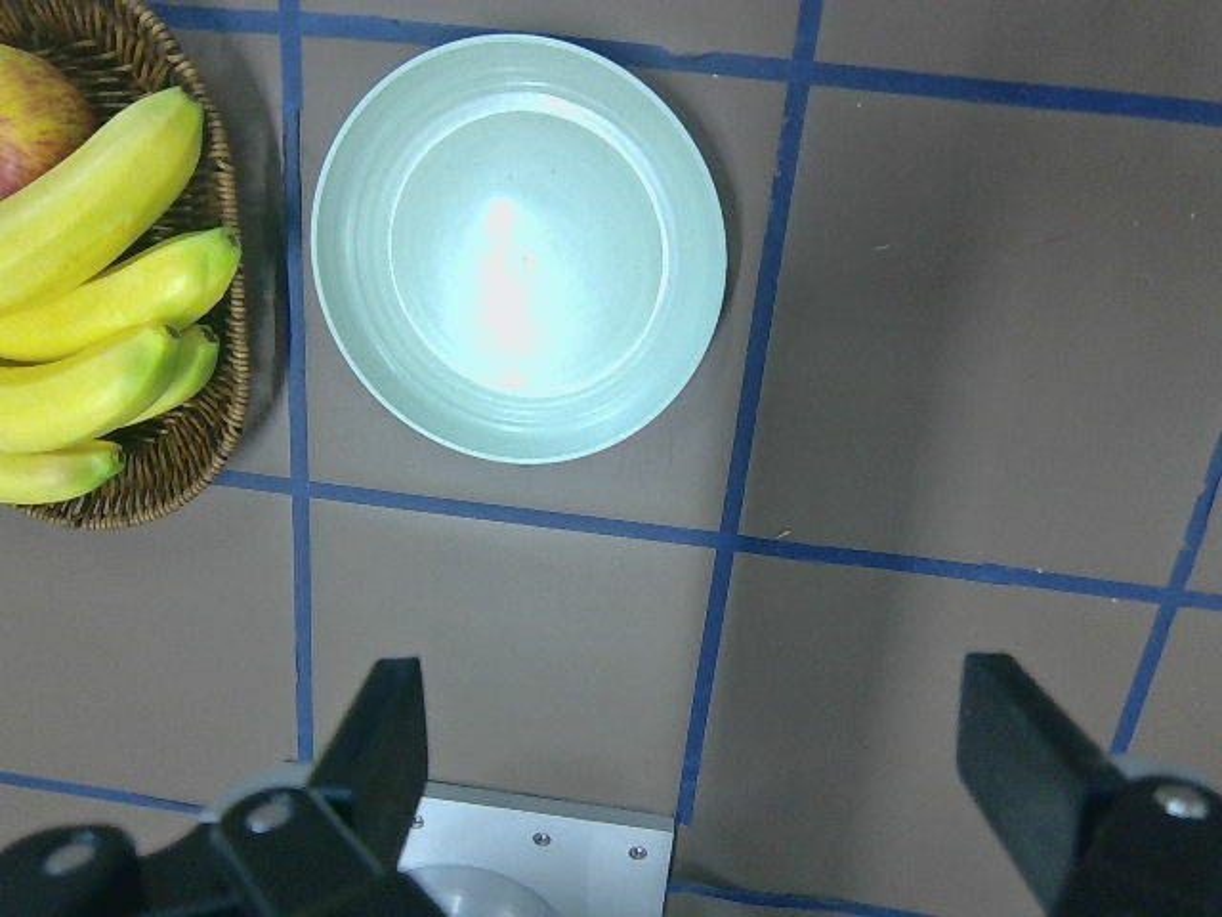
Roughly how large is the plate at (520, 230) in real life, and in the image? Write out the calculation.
Physical span ≈ 19.5 cm
Edges: (328, 153), (707, 343)
Apparent span = √((707 − 328)² + (343 − 153)²) = 424 px
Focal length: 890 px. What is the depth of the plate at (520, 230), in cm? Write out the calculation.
Depth = focal length × physical span ÷ apparent span = 890 × 19.5 ÷ 424 = 40.9 cm
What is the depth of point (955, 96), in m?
0.401
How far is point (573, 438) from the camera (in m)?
0.448
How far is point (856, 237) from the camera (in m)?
0.425
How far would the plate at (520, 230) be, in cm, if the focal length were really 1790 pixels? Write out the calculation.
Depth = focal length × physical span ÷ apparent span = 1790 × 19.5 ÷ 424 = 82.3 cm
